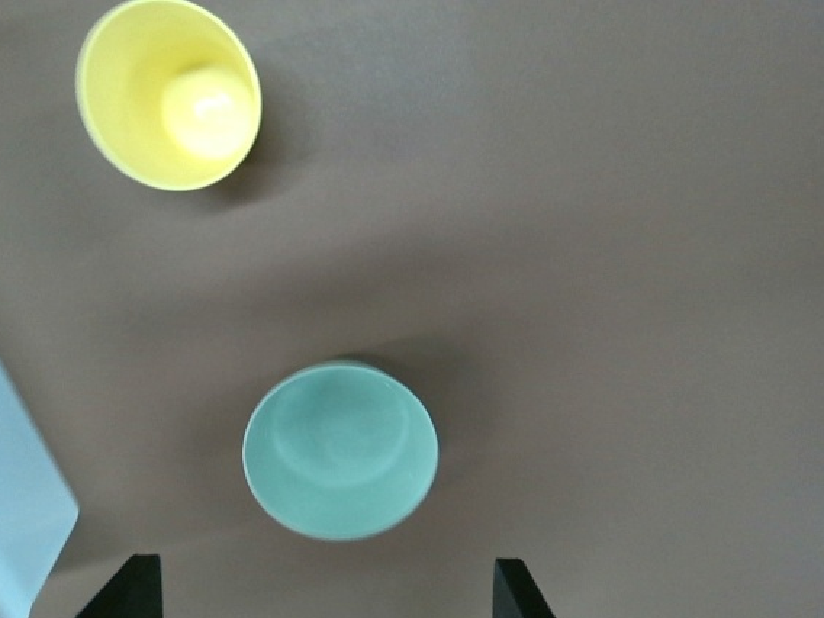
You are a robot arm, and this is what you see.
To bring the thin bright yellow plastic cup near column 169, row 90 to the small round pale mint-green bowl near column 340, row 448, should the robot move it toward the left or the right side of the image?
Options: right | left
right
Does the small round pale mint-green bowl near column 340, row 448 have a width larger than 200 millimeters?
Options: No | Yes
No
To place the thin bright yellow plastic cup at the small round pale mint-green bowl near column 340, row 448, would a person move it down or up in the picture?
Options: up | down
down
